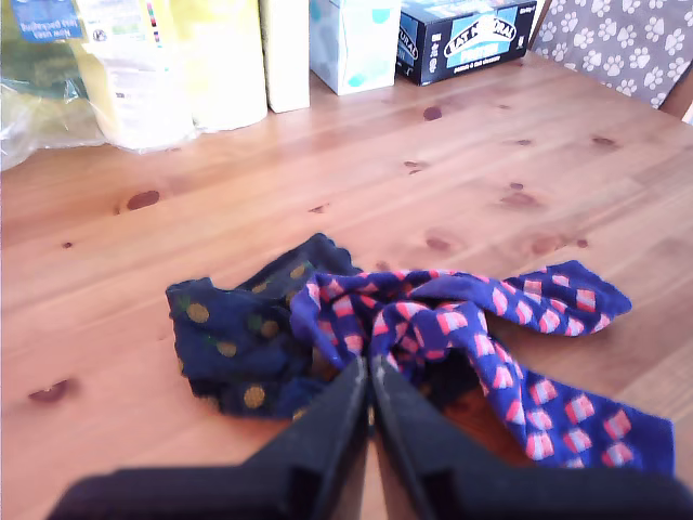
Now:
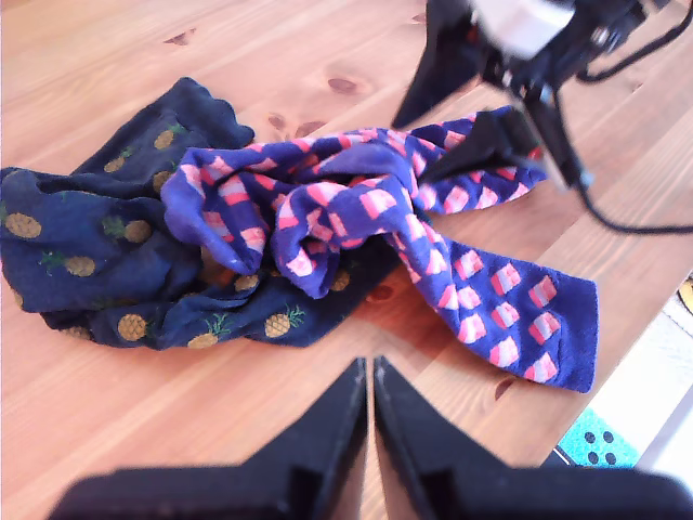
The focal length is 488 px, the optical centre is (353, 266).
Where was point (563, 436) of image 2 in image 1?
hidden
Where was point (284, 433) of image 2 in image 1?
on the gripper
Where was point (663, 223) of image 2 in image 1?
out of view
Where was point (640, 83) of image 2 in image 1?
out of view
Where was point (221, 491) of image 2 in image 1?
on the gripper
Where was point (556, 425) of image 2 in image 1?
hidden
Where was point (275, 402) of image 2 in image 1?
hidden
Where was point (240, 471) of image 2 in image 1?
on the gripper
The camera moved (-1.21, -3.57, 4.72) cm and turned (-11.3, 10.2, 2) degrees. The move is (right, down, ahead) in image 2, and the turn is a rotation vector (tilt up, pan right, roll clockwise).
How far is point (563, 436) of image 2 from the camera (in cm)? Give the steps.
Match in image 1: hidden, so can't triangulate
Estimated depth ≈ 30.3 cm
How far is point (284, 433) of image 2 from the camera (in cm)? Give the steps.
Match in image 1: it moves with the camera, so can't triangulate
Estimated depth ≈ 9.1 cm
